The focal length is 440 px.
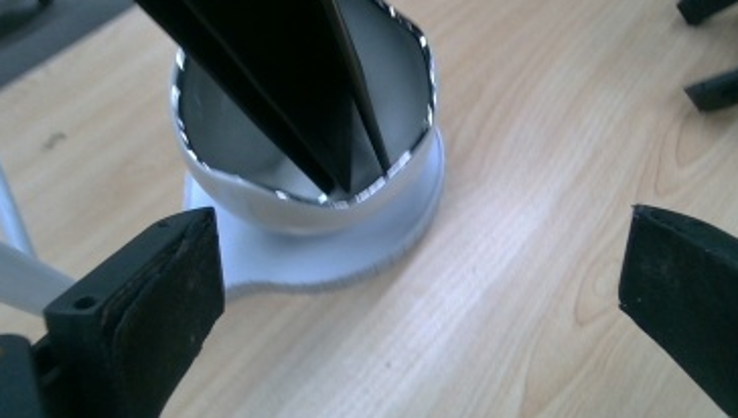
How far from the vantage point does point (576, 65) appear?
0.317 metres

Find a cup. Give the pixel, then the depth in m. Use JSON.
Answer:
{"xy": [266, 203], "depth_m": 0.196}

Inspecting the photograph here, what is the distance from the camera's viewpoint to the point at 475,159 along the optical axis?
287mm

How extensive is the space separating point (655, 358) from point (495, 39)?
0.805 feet

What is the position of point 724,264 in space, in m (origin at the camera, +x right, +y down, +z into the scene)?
(0.058, 0.009, 0.071)

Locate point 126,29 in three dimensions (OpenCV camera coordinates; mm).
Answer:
(-224, -166, 404)

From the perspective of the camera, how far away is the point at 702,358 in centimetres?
7.7

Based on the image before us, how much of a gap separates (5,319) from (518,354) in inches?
11.82

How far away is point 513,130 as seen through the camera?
295 millimetres

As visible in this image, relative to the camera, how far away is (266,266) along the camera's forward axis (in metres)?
0.252

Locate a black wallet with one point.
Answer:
(278, 67)

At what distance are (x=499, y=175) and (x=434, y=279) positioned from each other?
82 millimetres

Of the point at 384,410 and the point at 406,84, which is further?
the point at 406,84

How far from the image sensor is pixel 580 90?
1.002 ft

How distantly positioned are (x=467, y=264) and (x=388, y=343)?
63 millimetres

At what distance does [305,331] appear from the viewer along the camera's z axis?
24.3 cm

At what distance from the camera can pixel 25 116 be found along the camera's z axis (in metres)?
0.358

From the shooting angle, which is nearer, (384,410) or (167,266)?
(167,266)

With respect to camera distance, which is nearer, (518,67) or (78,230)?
(78,230)
